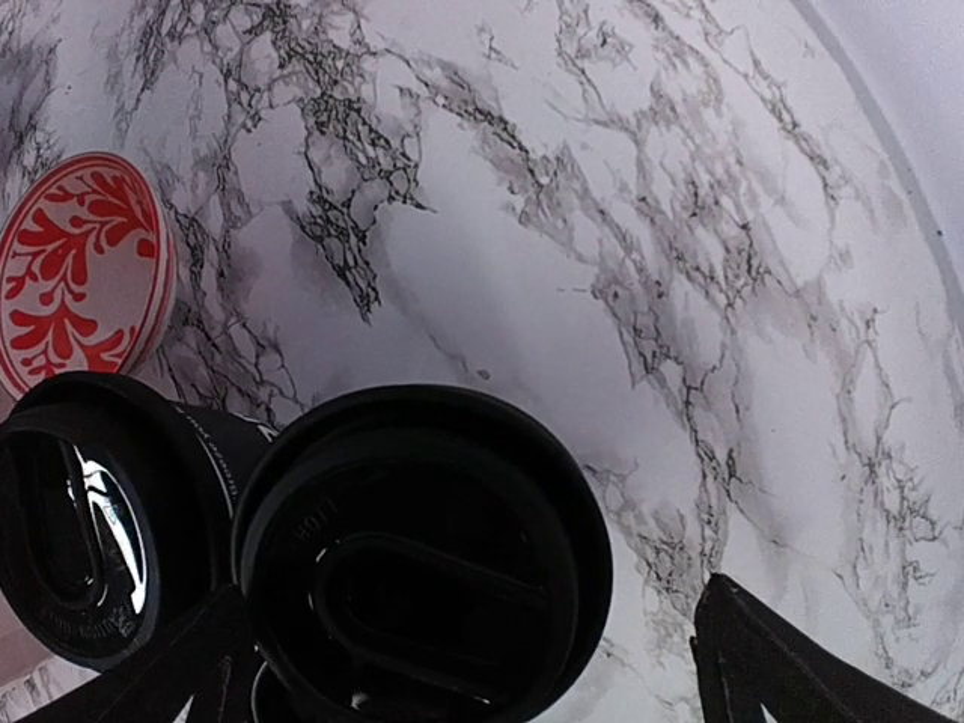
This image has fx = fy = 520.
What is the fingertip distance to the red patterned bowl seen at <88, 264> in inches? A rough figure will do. Roughly 10 in.
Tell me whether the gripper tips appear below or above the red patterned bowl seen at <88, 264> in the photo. Below.
